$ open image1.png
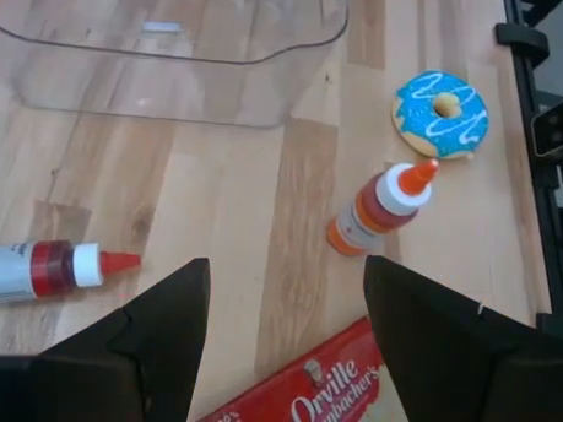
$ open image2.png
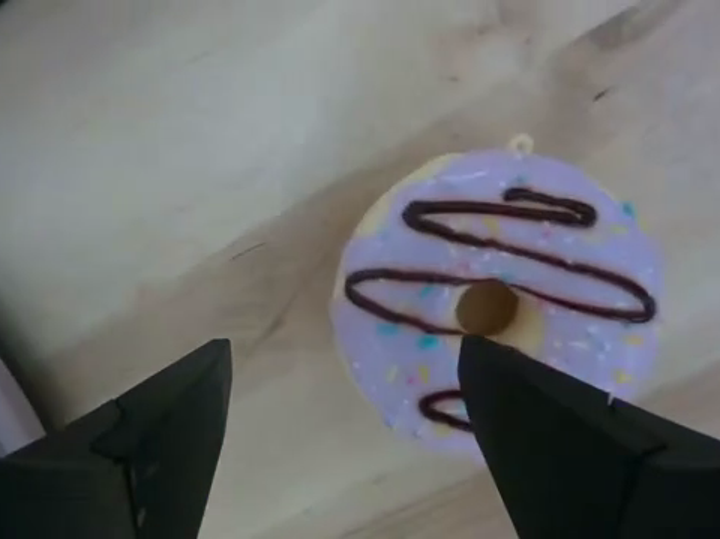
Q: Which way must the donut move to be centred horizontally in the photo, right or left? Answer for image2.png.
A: left
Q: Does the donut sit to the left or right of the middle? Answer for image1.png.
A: right
